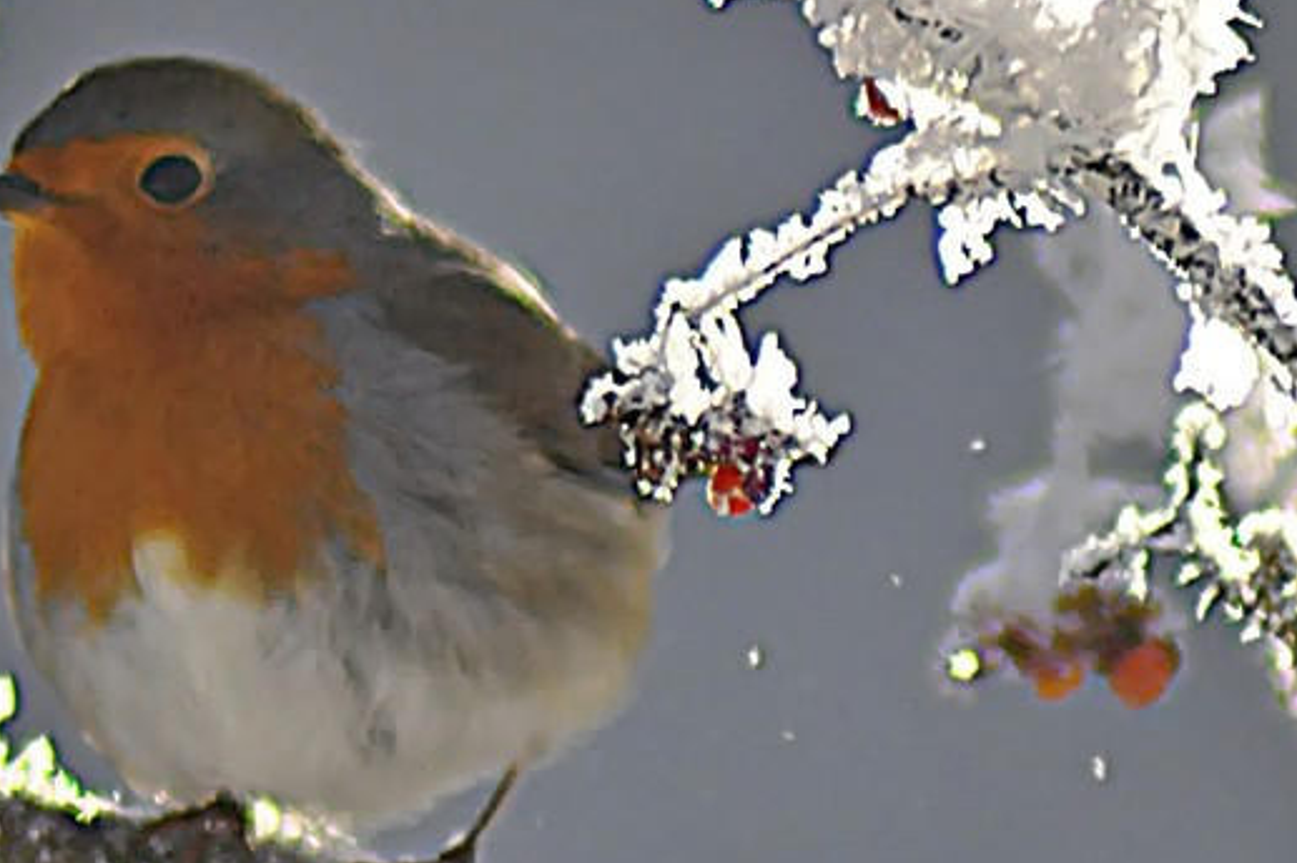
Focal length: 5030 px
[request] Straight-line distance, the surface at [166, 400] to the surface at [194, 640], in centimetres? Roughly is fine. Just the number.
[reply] 3
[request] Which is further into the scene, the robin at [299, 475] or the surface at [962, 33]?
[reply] robin at [299, 475]
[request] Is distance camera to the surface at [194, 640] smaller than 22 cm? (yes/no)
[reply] no
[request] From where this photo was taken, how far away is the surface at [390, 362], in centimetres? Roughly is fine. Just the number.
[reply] 54
